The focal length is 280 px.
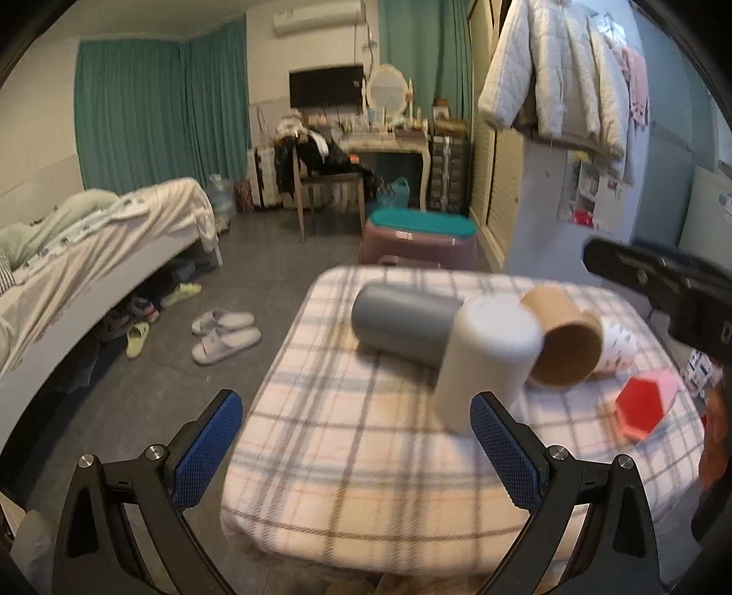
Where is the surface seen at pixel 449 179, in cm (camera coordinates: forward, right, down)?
(201.1, 76.0, -108.1)

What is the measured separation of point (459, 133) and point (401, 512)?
7.827 ft

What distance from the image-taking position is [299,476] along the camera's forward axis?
0.19 metres

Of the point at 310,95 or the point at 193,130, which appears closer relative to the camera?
the point at 310,95

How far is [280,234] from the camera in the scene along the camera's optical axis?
2.05 metres

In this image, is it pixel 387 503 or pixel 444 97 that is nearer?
pixel 387 503

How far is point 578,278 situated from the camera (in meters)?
1.10

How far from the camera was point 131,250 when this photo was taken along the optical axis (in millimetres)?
942

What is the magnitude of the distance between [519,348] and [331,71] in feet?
9.55

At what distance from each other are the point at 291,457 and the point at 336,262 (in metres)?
1.47

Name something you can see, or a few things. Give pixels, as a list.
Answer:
- white patterned cup (618, 348)

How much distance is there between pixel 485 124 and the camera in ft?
5.17

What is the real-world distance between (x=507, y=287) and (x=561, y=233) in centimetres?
100.0

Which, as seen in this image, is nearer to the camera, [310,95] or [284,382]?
[284,382]

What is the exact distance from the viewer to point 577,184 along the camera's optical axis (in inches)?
85.40

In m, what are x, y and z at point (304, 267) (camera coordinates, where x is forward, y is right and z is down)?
(1.582, -0.295, -0.264)

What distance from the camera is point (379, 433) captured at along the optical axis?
21.8 cm

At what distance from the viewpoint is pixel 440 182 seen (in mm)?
2044
